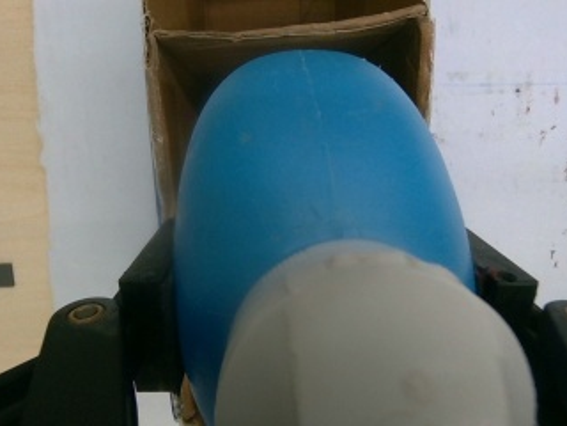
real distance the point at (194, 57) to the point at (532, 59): 276 millimeters.
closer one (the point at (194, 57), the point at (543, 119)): The point at (194, 57).
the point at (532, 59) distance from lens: 298 millimeters.
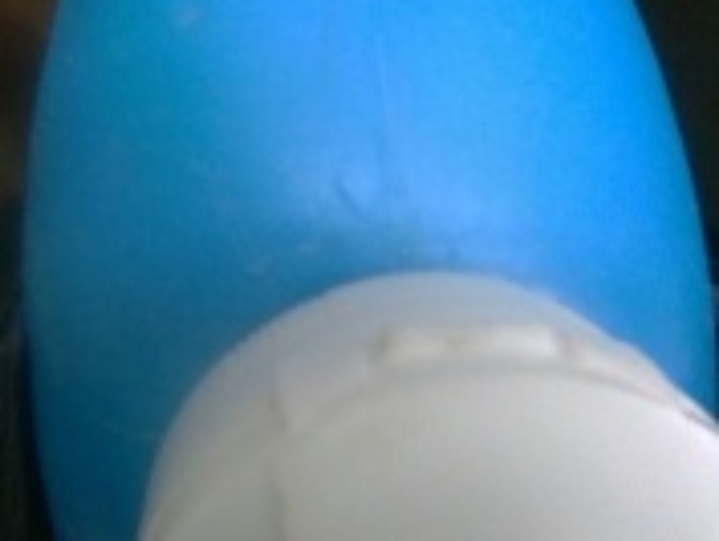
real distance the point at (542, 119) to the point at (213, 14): 27 millimeters.
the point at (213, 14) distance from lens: 66 millimeters.
